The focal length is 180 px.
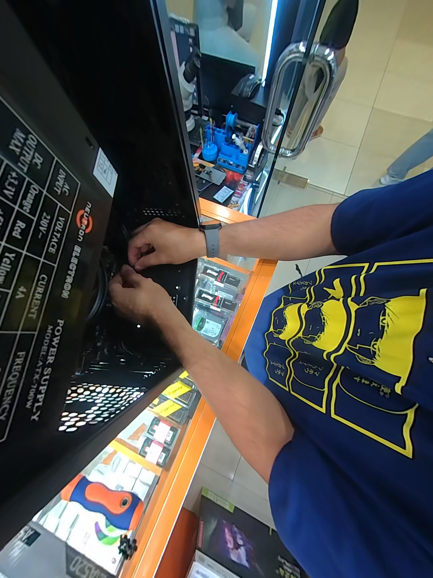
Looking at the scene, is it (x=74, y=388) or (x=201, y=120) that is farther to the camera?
(x=201, y=120)

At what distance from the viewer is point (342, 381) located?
0.195 m

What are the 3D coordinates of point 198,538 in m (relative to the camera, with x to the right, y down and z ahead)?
(-0.088, 1.230, 0.902)

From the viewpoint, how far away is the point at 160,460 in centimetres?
50.5

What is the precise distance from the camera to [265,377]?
0.346 meters

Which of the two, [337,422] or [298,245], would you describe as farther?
[298,245]

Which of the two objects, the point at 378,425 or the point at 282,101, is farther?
the point at 282,101

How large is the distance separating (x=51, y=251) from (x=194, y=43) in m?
1.072

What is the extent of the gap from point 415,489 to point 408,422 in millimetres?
39

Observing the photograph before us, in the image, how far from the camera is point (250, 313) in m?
0.346

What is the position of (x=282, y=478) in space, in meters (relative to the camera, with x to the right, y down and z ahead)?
(0.071, 0.207, 0.199)

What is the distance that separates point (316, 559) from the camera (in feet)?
0.539

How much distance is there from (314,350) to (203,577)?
1.286 metres

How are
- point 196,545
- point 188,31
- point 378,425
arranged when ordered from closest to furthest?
point 378,425 < point 188,31 < point 196,545

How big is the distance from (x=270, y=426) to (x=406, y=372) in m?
0.158

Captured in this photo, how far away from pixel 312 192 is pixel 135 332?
2.082 meters

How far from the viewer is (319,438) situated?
0.192 meters

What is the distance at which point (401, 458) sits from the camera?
0.135m

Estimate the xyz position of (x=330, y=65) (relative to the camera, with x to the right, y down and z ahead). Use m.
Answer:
(0.315, -0.614, 0.503)

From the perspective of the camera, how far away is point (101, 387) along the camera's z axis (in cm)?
18.3

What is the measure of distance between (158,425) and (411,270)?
0.648 meters

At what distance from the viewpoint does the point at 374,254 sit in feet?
0.721

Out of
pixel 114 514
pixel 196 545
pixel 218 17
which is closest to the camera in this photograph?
pixel 114 514
